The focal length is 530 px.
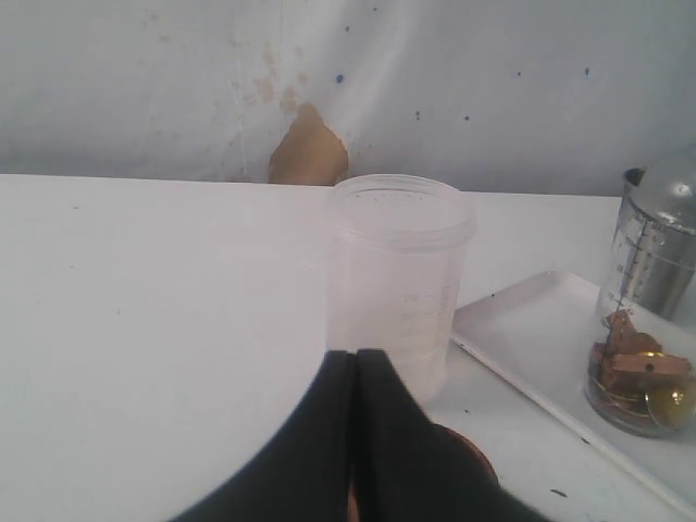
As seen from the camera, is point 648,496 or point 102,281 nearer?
point 648,496

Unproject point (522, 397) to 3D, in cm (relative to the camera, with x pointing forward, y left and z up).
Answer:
(38.7, -12.6, -11.5)

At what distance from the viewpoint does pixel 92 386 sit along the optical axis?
375 millimetres

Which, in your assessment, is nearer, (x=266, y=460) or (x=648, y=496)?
(x=266, y=460)

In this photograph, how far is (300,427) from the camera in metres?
0.08

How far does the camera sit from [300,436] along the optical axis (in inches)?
3.16

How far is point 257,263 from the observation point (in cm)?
53.4

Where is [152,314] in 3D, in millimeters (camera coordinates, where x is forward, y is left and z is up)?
(451, 162, -65)

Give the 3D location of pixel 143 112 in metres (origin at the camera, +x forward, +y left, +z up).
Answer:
(0.704, 0.265, 0.163)

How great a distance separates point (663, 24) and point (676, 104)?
0.12 metres

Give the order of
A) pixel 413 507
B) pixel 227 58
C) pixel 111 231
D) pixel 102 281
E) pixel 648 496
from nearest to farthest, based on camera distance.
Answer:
pixel 413 507, pixel 648 496, pixel 102 281, pixel 111 231, pixel 227 58

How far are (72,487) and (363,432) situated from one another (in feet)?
0.94

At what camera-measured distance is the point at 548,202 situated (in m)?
0.72

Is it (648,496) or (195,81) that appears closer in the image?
(648,496)

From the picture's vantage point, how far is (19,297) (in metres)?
0.46

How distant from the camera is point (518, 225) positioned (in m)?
0.65

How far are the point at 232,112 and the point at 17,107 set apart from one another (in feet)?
0.88

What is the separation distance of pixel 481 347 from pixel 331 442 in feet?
1.23

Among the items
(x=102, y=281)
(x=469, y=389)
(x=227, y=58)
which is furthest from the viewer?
(x=227, y=58)

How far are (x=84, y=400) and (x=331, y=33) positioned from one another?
19.71 inches

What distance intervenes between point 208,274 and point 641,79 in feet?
2.02

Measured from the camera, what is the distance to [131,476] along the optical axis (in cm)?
31.4

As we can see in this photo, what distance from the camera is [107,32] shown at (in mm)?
657
